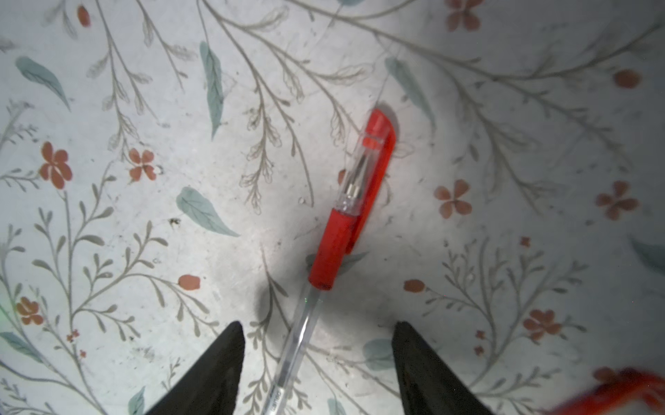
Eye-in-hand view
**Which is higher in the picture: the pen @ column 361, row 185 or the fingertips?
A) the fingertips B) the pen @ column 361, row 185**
B)

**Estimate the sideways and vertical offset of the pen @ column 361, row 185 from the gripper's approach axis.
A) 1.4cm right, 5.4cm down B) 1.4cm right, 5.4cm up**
B)

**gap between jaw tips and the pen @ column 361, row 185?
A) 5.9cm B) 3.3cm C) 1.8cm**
A)

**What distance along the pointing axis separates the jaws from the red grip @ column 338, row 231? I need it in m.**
0.012m

